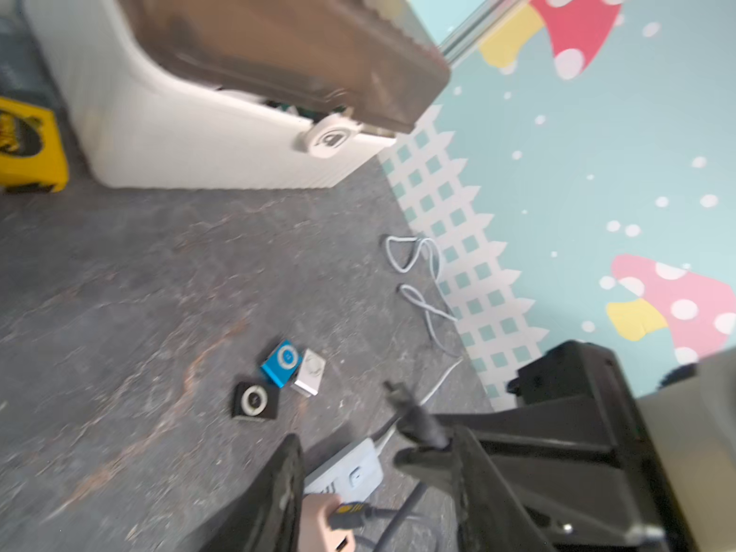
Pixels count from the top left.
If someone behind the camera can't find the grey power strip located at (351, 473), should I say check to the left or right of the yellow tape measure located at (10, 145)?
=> right
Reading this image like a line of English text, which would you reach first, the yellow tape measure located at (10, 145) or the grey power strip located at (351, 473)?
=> the yellow tape measure
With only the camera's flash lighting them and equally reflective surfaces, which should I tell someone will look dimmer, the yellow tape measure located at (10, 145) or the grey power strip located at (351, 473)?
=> the grey power strip
